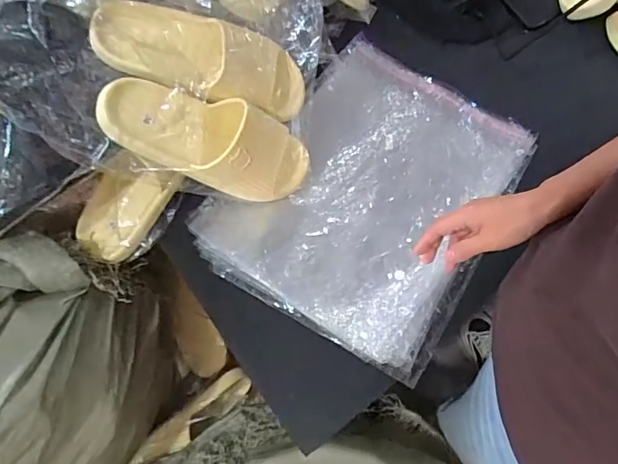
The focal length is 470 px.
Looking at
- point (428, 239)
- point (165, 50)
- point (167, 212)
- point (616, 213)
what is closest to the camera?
point (616, 213)

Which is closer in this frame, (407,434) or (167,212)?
(167,212)

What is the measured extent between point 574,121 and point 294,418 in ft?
2.009

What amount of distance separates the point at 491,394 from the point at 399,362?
0.106m

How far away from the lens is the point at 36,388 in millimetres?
530

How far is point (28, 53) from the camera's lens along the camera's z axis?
54.1 cm

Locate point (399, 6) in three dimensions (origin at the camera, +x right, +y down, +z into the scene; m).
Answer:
(0.144, -0.356, 0.738)

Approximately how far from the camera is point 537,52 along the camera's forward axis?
2.426 ft

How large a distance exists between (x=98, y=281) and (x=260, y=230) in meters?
0.212

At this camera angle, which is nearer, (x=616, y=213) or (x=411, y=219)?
(x=616, y=213)

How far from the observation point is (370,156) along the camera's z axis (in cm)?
66.0

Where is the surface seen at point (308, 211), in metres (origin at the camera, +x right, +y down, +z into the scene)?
(0.000, -0.026, 0.624)

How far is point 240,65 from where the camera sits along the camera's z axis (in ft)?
1.820

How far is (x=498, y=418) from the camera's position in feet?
1.658

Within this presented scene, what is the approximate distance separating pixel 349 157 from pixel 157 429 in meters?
0.557

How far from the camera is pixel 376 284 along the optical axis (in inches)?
22.28

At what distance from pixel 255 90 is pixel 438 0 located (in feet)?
1.269

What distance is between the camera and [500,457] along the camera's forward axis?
0.503 m

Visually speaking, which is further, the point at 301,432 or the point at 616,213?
the point at 301,432

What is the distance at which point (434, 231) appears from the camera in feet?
1.661

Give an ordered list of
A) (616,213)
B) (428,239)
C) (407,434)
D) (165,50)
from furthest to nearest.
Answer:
(407,434) → (165,50) → (428,239) → (616,213)

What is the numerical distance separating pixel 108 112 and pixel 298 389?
37.3cm

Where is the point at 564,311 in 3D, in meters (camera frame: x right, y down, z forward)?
(0.205, 0.063, 0.365)
